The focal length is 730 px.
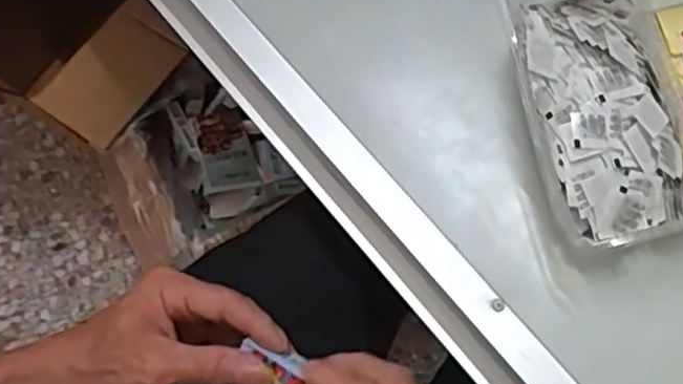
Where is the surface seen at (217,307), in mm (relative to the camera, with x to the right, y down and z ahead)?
(-72, 69, 462)

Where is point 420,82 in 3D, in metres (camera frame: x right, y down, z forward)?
(0.059, -0.081, 0.535)

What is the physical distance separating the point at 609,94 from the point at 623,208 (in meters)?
0.073

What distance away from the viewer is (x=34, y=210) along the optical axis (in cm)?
129.0

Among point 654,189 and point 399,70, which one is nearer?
point 654,189

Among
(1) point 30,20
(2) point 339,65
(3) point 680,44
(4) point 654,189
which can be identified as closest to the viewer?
(4) point 654,189

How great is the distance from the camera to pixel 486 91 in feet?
1.668

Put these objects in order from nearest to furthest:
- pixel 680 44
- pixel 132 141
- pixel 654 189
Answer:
pixel 654 189
pixel 680 44
pixel 132 141

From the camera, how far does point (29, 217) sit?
129.4cm

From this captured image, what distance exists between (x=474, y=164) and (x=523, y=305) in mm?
101

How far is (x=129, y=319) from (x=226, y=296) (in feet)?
0.179

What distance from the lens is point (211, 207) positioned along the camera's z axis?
3.293ft

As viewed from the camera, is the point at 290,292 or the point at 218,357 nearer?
the point at 218,357

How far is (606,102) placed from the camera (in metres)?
0.441

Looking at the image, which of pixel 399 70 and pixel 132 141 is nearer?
pixel 399 70

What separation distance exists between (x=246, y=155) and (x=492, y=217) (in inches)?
21.90

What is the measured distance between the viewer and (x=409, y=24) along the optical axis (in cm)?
55.0

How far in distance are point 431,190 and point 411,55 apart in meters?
0.109

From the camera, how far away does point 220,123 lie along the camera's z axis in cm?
101.0

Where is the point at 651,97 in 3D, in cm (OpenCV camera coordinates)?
(20.2, -6.1, 44.9)

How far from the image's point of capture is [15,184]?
4.290 feet

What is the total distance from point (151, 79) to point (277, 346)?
608 mm

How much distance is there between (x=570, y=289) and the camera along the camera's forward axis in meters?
0.468
